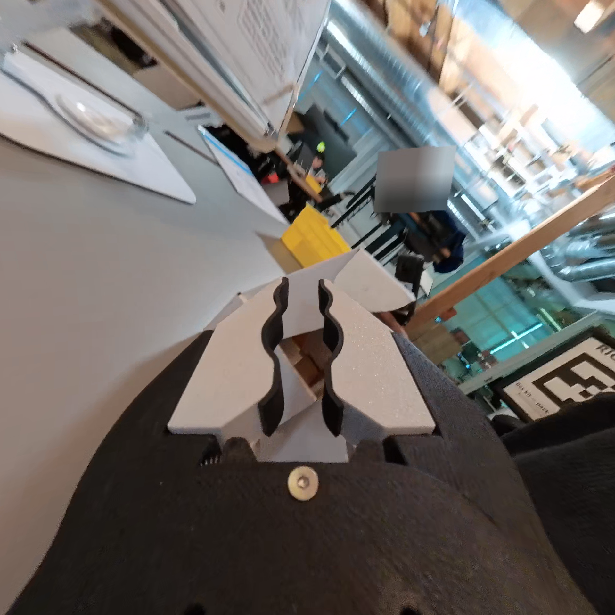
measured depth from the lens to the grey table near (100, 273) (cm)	18.6
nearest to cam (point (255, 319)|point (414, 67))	point (255, 319)
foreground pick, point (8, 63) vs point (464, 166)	point (8, 63)
